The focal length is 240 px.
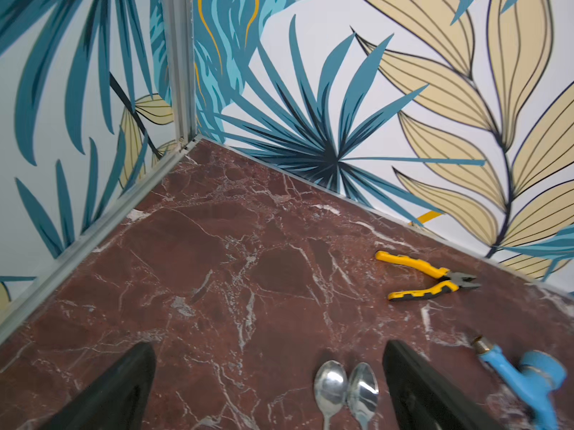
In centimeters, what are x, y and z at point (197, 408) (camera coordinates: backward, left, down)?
(-24.2, 9.2, 18.6)

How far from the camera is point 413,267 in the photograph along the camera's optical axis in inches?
16.71

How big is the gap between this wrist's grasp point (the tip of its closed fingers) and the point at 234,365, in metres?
0.217

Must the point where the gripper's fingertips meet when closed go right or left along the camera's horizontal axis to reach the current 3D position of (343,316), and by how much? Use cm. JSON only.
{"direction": "right", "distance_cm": 8.5}

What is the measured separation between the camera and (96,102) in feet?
0.984

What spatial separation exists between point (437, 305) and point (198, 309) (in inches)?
14.13

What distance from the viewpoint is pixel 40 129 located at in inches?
9.62

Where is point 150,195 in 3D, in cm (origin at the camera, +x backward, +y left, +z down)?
(-37.3, 22.1, -3.0)

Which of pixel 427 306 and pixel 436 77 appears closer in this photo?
pixel 436 77

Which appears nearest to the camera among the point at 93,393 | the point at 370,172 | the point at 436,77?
the point at 93,393

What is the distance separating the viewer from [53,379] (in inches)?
8.73

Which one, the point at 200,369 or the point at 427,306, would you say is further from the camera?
the point at 427,306

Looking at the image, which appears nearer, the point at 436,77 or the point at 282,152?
the point at 436,77

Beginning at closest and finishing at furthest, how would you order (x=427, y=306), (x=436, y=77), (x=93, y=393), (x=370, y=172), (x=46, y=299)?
(x=93, y=393), (x=46, y=299), (x=436, y=77), (x=427, y=306), (x=370, y=172)

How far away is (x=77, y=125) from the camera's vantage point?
0.285 metres

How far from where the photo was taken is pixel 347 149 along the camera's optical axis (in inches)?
17.72

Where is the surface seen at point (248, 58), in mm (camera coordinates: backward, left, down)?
(-395, 66, -243)

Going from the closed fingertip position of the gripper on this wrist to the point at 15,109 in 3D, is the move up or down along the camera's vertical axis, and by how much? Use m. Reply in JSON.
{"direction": "up", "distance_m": 0.149}

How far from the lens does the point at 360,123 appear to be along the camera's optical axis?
417 mm

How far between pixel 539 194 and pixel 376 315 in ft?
1.061

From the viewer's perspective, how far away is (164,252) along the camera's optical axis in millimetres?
326

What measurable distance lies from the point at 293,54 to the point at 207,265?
326 mm

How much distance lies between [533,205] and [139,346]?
1.893 feet

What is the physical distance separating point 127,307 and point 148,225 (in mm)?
114

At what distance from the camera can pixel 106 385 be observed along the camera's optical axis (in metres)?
0.067

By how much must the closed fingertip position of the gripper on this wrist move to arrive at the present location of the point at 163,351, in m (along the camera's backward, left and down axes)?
(-0.166, 0.132, 0.093)

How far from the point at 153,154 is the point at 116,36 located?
19.7 cm
